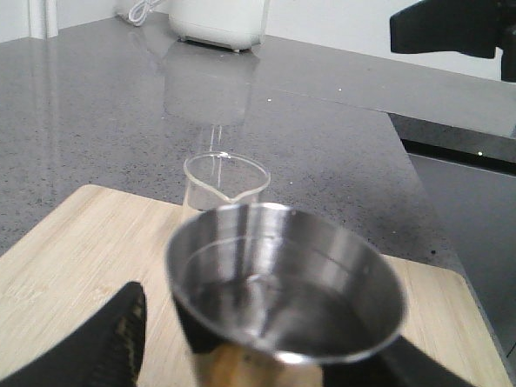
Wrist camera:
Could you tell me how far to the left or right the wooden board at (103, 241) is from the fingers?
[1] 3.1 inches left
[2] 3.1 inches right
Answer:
[1] 3.1 inches left
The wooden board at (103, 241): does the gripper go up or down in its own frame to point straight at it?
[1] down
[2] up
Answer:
[1] down
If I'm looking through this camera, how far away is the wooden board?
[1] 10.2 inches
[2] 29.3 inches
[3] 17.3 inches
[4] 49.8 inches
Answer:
[1] 10.2 inches
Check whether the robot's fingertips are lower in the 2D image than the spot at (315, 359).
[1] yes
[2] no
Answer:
[2] no
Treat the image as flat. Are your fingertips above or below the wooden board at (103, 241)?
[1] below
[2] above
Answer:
[1] below
